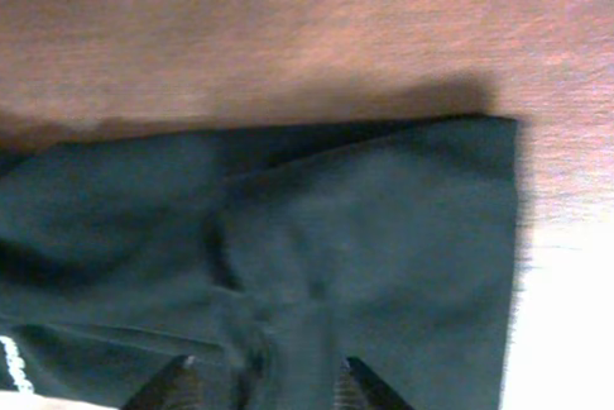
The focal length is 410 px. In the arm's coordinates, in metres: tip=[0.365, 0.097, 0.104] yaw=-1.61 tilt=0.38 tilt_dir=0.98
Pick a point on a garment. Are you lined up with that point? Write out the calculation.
Garment: at (267, 251)
Where the gripper would land: (337, 257)
Gap right in the picture ≈ -0.031 m
Gap up in the picture ≈ 0.001 m
Picture right, in the arm's axes = (cos(yaw), sin(yaw)) = (cos(-1.61), sin(-1.61)) = (-0.039, -0.999)
Picture up, in the arm's axes = (-sin(yaw), cos(yaw)) = (0.999, -0.039)
Move = gap right * picture right + gap up * picture up = -0.031 * (-0.039, -0.999) + 0.001 * (0.999, -0.039) = (0.002, 0.031) m
New position = tip + move = (0.365, 0.097) + (0.002, 0.031) = (0.367, 0.128) m
Distance to move = sqrt(0.002^2 + 0.031^2) = 0.031 m
Lined up (within 0.02 m)? 0.031 >= 0.02, so no
